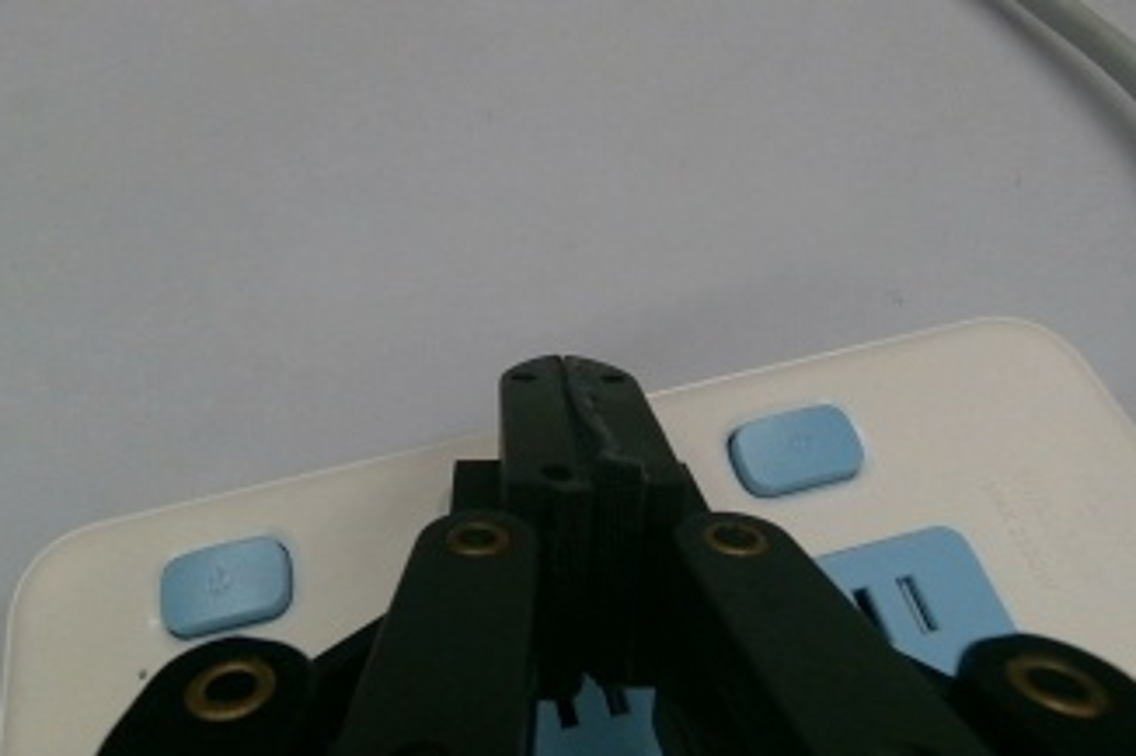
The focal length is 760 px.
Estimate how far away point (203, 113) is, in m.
0.198
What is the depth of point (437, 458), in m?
0.114
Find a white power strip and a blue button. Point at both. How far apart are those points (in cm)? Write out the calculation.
White power strip: at (1008, 461), depth ≈ 10.8 cm
Blue button: at (228, 583), depth ≈ 10.5 cm
Difference in the image plane ≈ 11.2 cm
Depth difference = 10.8 - 10.5 = 0.3 cm
Total distance = √(difference in the image plane² + depth difference²) = √(11.2² + 0.3²) = 11.2 cm
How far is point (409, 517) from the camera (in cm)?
11.0
